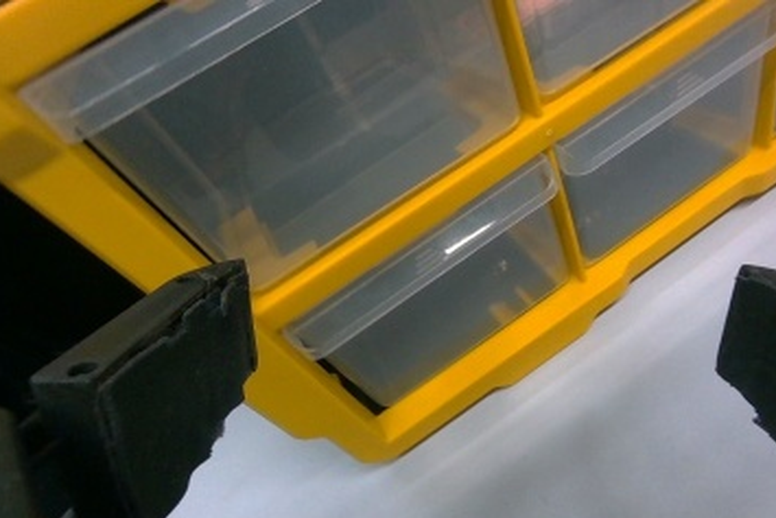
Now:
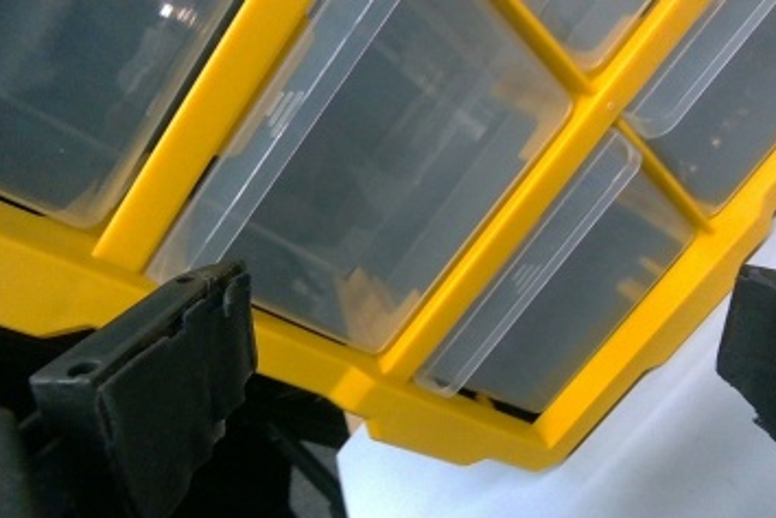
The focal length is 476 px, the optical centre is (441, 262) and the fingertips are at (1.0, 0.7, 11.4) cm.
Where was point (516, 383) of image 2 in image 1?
[371, 372]
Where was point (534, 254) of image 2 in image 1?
[440, 243]
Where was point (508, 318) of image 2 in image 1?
[396, 296]
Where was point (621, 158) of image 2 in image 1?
[541, 183]
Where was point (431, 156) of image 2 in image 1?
[365, 123]
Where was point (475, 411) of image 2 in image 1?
[331, 384]
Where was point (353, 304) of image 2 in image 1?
[236, 239]
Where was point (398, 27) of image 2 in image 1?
out of view
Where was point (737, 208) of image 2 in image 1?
[607, 266]
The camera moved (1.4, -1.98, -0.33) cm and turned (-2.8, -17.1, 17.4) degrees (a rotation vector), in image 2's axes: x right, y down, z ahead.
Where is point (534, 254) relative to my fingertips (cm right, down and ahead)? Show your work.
Same point in image 1: (440, 243)
Lens distortion: small
With the camera's turn undone = (440, 243) rotated by (2.8, 17.1, -17.4) degrees = (575, 198)
Disparity in y = 198 - 254 = -56 px
Pixels from centre = 198 - 262 = -64 px
Depth = (focal length × move down - pixels from centre × move ahead) / disparity = (476 × (-1.98) - (-64) × (-0.33)) / (-56) = (-942.48 - 21.12) / (-56) = -963.6 / (-56) = 17.2 cm
Right of the camera = (x - centre x) × depth / focal length = (534 - 441) × 17.2 / 476 = 3.4 cm
Down from the camera = (y - centre y) × depth / focal length = (254 - 262) × 17.2 / 476 = -0.3 cm
From the fingertips = (right, down, depth) - fingertips = (3.4, -0.3, 17.2) - (1.0, 0.7, 11.4) = (2.4, -1.0, 5.8) cm
Between the fingers? no
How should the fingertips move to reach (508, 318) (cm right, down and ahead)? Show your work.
Same point in image 1: (396, 296)
Lens distortion: small
With the camera's turn undone = (396, 296) rotated by (2.8, 17.1, -17.4) degrees = (546, 264)
Disparity in y = 264 - 318 = -54 px
Pixels from centre = 264 - 262 = 2 px
Depth = (focal length × move down - pixels from centre × move ahead) / disparity = (476 × (-1.98) - 2 × (-0.33)) / (-54) = (-942.48 - (-0.66)) / (-54) = -941.82 / (-54) = 17.4 cm
Right of the camera = (x - centre x) × depth / focal length = (508 - 441) × 17.4 / 476 = 2.4 cm
Down from the camera = (y - centre y) × depth / focal length = (318 - 262) × 17.4 / 476 = 2.0 cm
From the fingertips = (right, down, depth) - fingertips = (2.4, 2.0, 17.4) - (1.0, 0.7, 11.4) = (1.4, 1.3, 6.0) cm
Between the fingers? no
